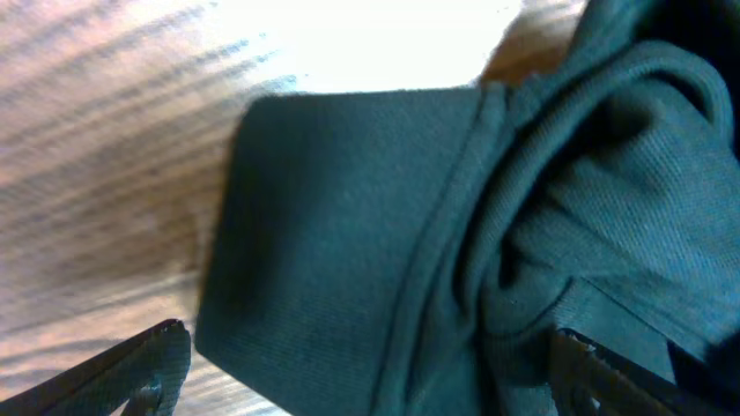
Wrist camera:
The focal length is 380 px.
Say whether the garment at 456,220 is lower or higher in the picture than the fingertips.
higher

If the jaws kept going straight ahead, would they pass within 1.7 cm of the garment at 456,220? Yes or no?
no

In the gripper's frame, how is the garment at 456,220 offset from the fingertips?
2.4 cm right / 2.5 cm up / 1.9 cm forward

